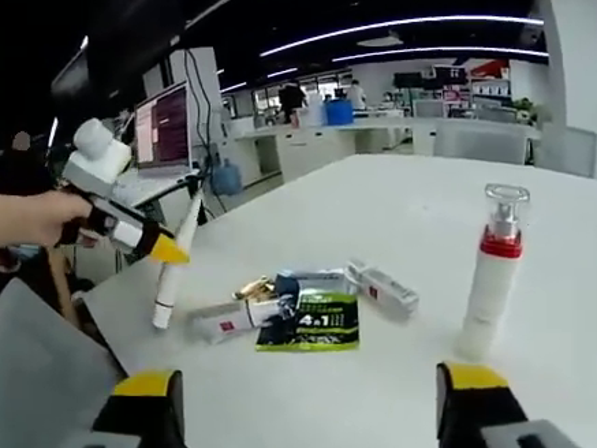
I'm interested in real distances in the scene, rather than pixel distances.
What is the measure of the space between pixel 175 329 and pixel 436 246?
1.378 ft

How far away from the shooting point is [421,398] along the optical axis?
7.99 inches

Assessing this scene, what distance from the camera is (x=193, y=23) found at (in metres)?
3.31

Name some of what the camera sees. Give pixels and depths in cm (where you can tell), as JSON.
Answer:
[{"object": "white round table", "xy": [584, 379]}, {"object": "green sachet", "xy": [314, 323], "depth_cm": 32.1}, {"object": "small white box", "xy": [384, 287], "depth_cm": 32.0}, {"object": "short white tube", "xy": [227, 316], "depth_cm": 31.6}, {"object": "white pump bottle", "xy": [489, 273], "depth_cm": 19.1}]

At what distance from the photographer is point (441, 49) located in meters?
4.33

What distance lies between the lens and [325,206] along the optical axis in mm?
687

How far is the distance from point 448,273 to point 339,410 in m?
0.25

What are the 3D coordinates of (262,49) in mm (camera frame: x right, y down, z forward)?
(-703, -3357, 4769)

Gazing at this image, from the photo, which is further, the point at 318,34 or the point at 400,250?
the point at 318,34

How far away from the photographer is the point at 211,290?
1.402 feet

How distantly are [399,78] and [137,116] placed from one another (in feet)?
17.00

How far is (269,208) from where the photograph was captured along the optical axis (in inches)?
29.36

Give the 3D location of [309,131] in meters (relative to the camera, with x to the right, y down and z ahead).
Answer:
(0.108, -0.958, 2.872)

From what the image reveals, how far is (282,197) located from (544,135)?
172.2 cm

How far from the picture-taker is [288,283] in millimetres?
404

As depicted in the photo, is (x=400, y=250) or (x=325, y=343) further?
(x=400, y=250)

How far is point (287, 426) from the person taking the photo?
202 millimetres

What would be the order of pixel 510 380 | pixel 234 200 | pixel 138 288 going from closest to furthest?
pixel 510 380 → pixel 138 288 → pixel 234 200
